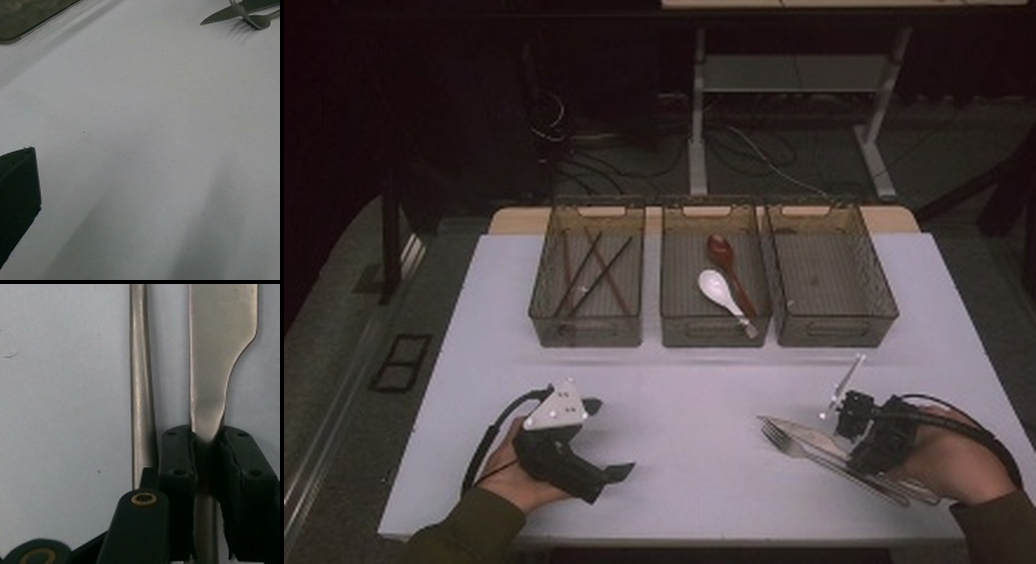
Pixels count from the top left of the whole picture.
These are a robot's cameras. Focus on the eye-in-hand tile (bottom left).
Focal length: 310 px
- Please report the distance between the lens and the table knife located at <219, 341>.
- Roughly 7.9 cm from the viewpoint.
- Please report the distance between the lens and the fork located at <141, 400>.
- Roughly 10.1 cm from the viewpoint.
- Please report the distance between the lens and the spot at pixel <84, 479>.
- Roughly 11.0 cm from the viewpoint.
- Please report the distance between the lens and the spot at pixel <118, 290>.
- Roughly 9.6 cm from the viewpoint.
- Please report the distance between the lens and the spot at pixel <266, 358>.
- Roughly 9.5 cm from the viewpoint.
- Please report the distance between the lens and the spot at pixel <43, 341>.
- Roughly 10.2 cm from the viewpoint.
